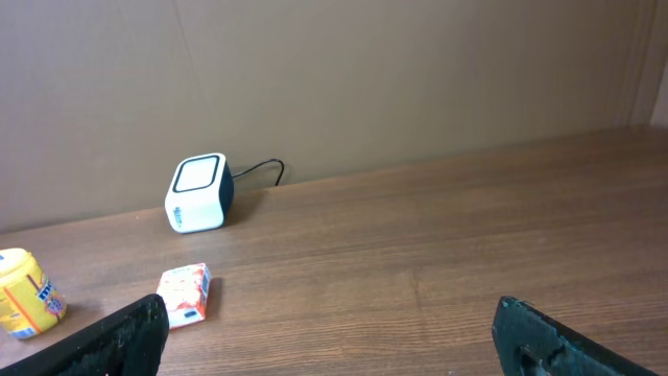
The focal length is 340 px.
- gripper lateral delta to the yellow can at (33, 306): 33.6 centimeters left
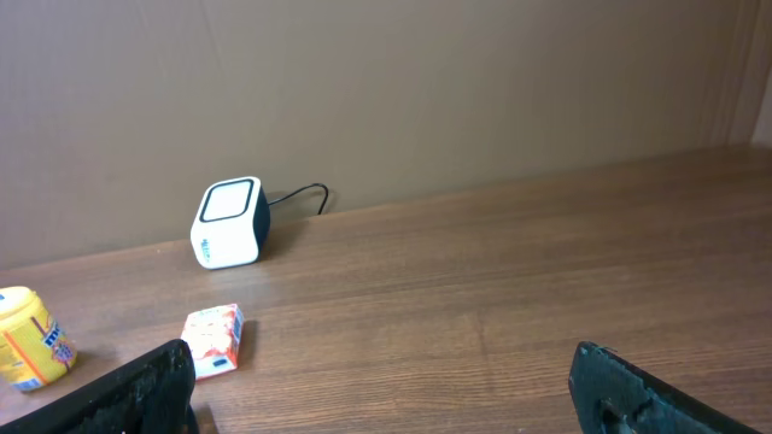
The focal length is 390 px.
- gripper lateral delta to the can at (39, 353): 33.5 centimeters left
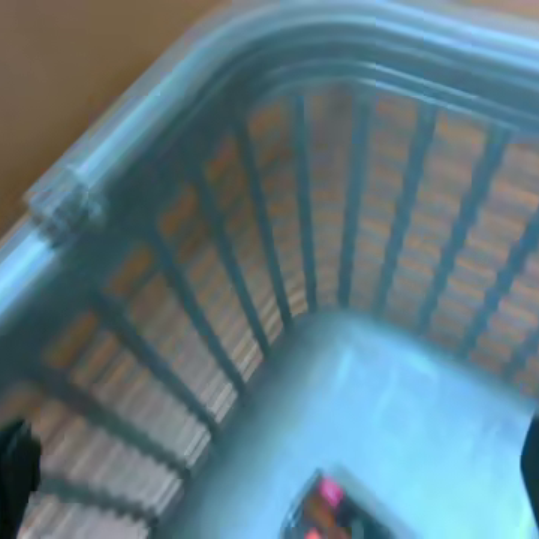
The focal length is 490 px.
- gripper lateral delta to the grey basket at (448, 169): 8.8 centimeters right
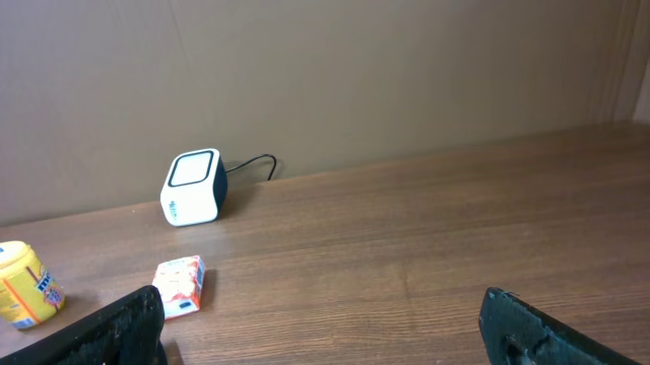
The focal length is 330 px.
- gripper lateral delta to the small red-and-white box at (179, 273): 16.7 centimeters left
